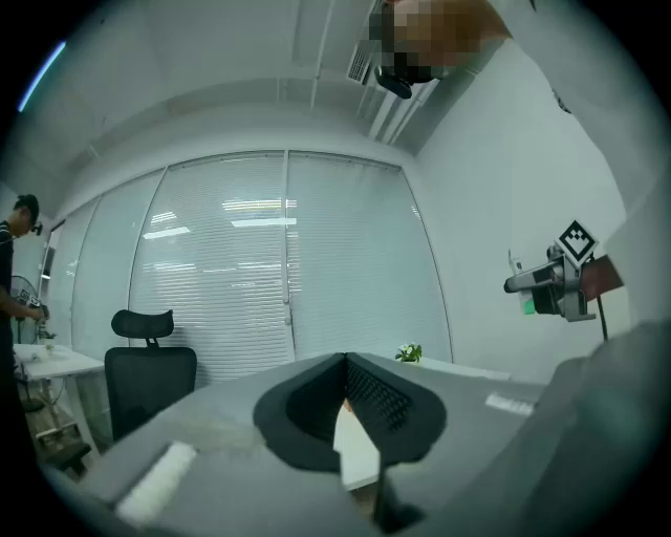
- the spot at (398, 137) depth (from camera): 1330mm
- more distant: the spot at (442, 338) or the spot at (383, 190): the spot at (383, 190)
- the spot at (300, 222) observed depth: 908mm
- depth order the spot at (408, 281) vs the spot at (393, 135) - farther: the spot at (393, 135)
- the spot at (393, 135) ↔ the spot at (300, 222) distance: 1210mm
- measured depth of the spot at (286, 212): 904mm
